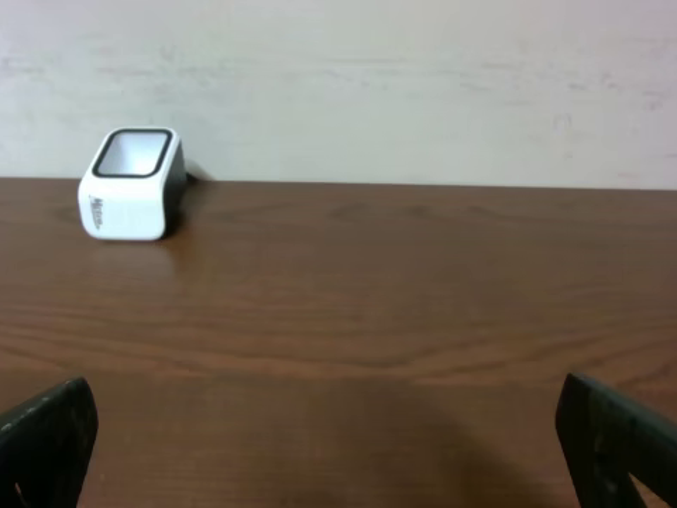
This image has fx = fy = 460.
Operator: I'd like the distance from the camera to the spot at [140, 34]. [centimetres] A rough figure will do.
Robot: 52
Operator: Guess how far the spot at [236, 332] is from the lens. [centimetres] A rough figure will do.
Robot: 35
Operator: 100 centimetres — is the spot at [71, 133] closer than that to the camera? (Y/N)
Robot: Y
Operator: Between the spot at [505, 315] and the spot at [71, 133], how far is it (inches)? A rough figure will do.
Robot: 22
